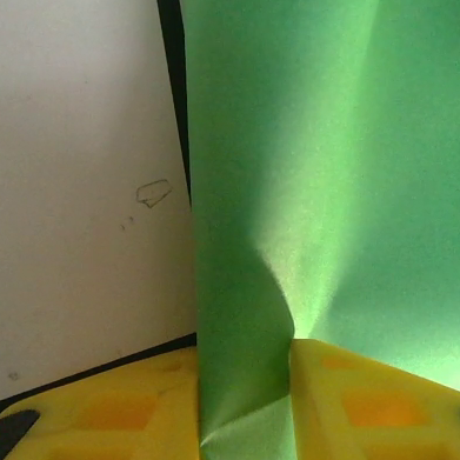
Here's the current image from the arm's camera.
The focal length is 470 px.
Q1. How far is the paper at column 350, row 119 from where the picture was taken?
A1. Roughly 9.7 cm from the viewpoint.

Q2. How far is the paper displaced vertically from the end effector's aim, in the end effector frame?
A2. Should be 4.3 cm up.

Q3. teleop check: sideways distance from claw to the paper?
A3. 2.1 cm right, roughly.

